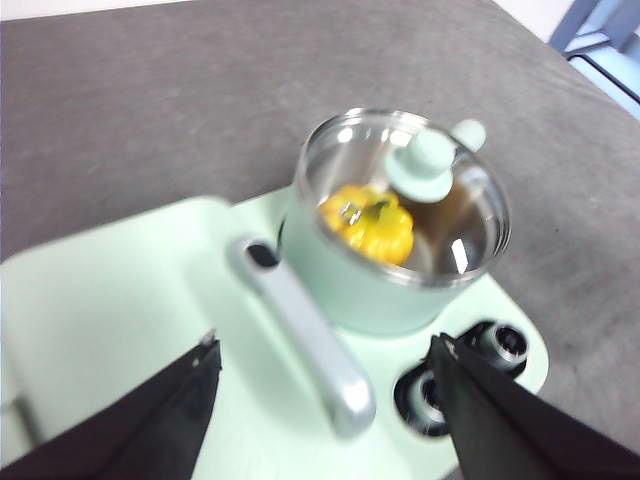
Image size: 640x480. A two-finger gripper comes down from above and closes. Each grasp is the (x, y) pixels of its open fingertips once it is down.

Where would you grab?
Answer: [[263, 383], [356, 342]]

